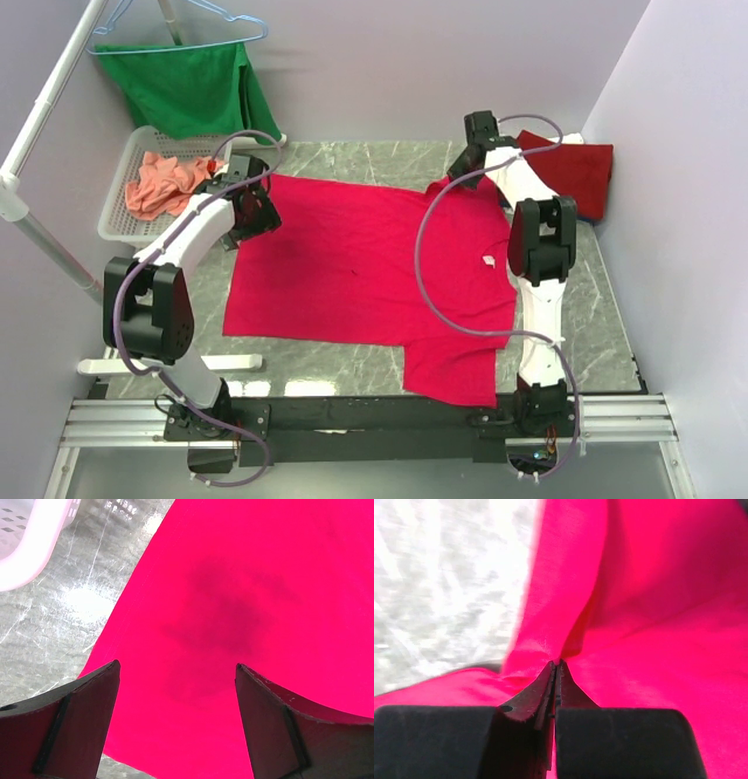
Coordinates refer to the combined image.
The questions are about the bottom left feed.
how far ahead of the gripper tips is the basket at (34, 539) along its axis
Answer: 22 millimetres
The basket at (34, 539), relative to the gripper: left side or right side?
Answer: left
